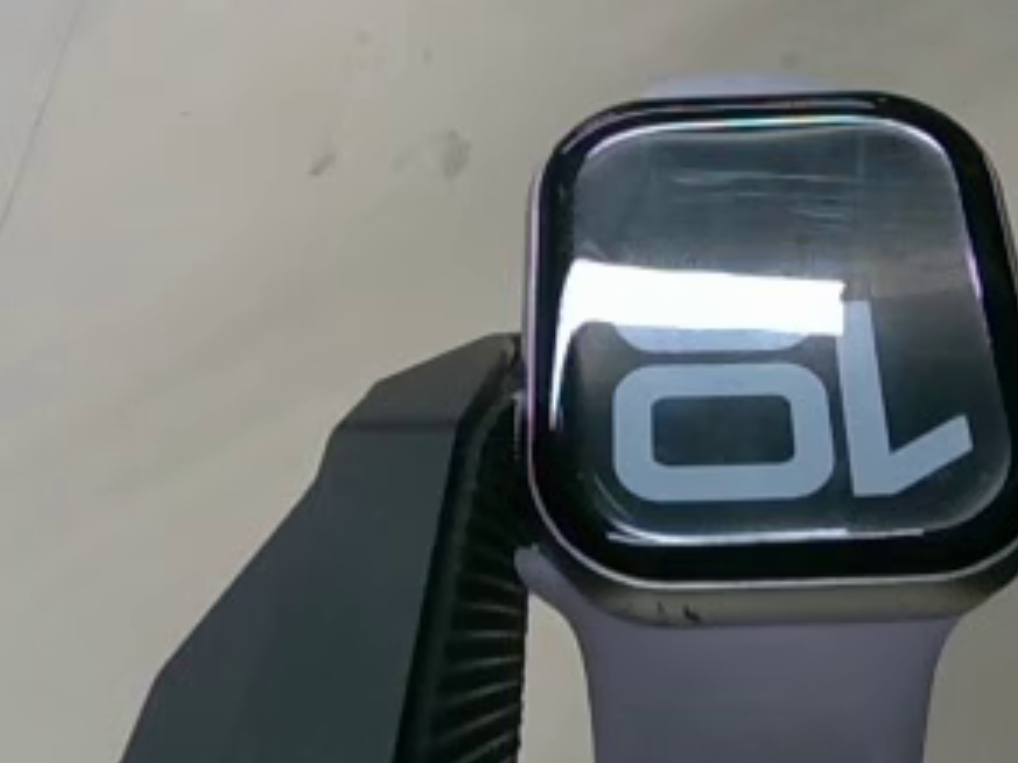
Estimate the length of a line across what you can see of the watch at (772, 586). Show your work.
Physical span ≈ 2.9 cm
Edges: (533, 586), (998, 586)
Apparent span = 998 - 533 = 465 px
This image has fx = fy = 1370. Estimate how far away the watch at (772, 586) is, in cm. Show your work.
Depth = focal length × physical span / apparent span = 1370 × 2.9 / 465 = 8.5 cm
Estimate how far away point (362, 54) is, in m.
0.420
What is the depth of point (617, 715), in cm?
8.8
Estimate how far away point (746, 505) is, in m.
0.084
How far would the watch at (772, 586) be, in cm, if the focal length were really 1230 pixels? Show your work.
Depth = focal length × physical span / apparent span = 1230 × 2.9 / 465 = 7.7 cm
